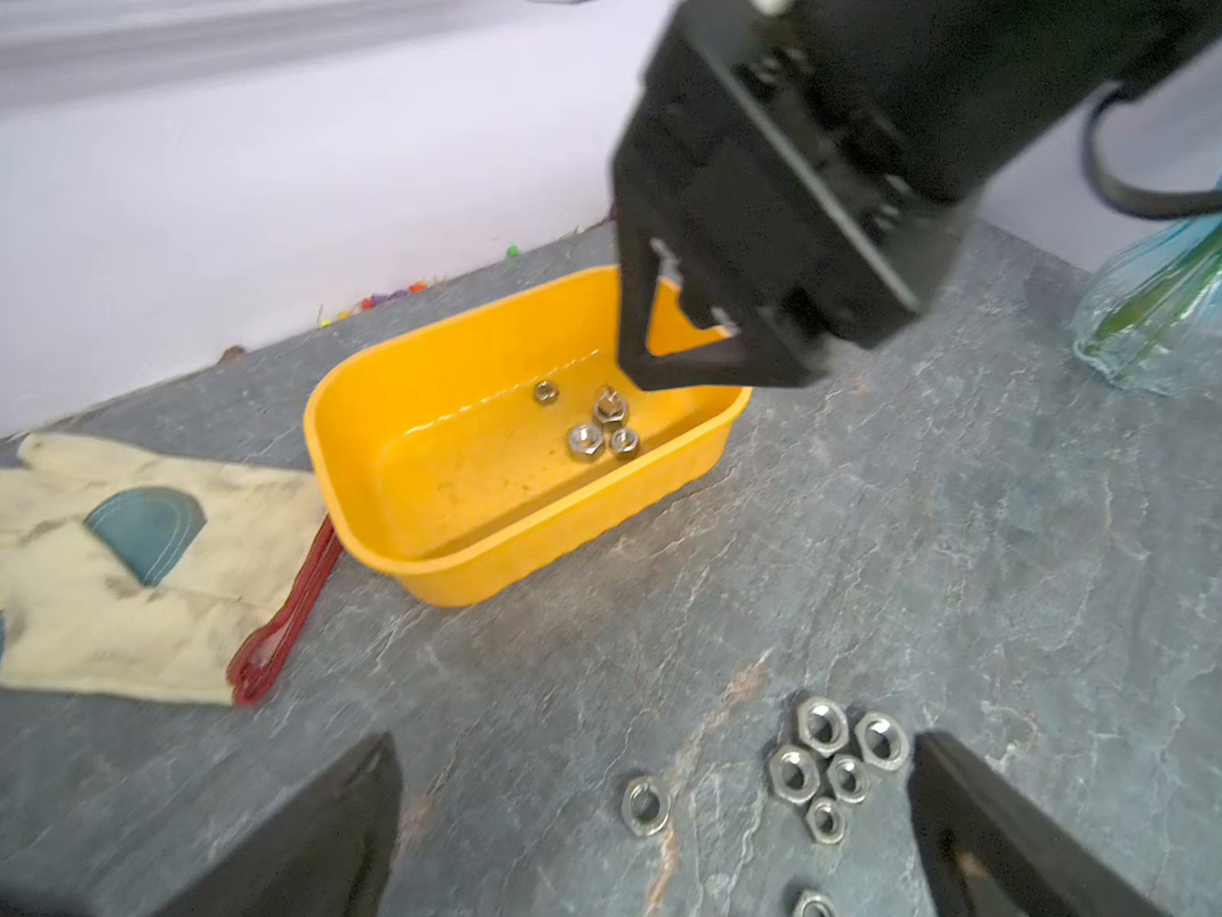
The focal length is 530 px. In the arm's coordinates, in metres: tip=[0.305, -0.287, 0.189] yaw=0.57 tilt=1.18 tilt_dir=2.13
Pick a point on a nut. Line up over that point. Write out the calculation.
Nut: at (821, 714)
Going straight down, the gripper lands at: (638, 869)
Gap right in the picture ~ 0.092 m
Gap up in the picture ~ 0.059 m
Picture right, in the arm's axes = (cos(yaw), sin(yaw)) = (cos(0.57), sin(0.57)) = (0.842, 0.540)
Picture up, in the arm's axes = (-sin(yaw), cos(yaw)) = (-0.540, 0.842)
Move = gap right * picture right + gap up * picture up = 0.092 * (0.842, 0.540) + 0.059 * (-0.540, 0.842) = (0.046, 0.099) m
Target = tip + move = (0.305, -0.287) + (0.046, 0.099) = (0.351, -0.188) m
Length of the move = sqrt(0.046**2 + 0.099**2) = 0.109 m
Lined up to begin with (within 0.02 m)? 0.109 >= 0.02, so no
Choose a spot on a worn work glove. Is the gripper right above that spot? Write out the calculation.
Worn work glove: at (112, 577)
Going straight down, the gripper lands at: (638, 869)
Gap right in the picture ~ -0.284 m
Gap up in the picture ~ 0.118 m
Picture right, in the arm's axes = (cos(yaw), sin(yaw)) = (cos(0.57), sin(0.57)) = (0.842, 0.540)
Picture up, in the arm's axes = (-sin(yaw), cos(yaw)) = (-0.540, 0.842)
Move = gap right * picture right + gap up * picture up = -0.284 * (0.842, 0.540) + 0.118 * (-0.540, 0.842) = (-0.303, -0.054) m
Target = tip + move = (0.305, -0.287) + (-0.303, -0.054) = (0.002, -0.341) m
Length of the move = sqrt((-0.303)**2 + (-0.054)**2) = 0.308 m
Lined up (within 0.02 m)? 0.308 >= 0.02, so no
